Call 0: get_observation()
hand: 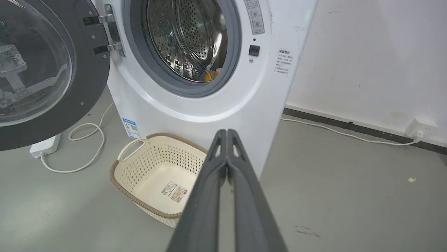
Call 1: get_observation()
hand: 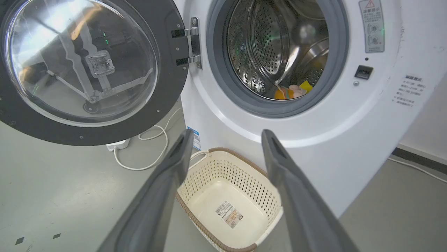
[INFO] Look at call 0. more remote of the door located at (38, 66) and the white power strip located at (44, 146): The white power strip
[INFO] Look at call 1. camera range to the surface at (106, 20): 31.6 centimeters
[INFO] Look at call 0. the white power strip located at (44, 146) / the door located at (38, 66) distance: 57.2 centimeters
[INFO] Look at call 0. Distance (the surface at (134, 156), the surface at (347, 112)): 101.8 centimeters
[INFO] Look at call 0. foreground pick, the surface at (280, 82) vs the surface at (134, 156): The surface at (280, 82)
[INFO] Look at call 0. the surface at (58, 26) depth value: 36.8 centimeters
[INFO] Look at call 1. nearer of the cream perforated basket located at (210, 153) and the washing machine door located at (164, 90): The washing machine door
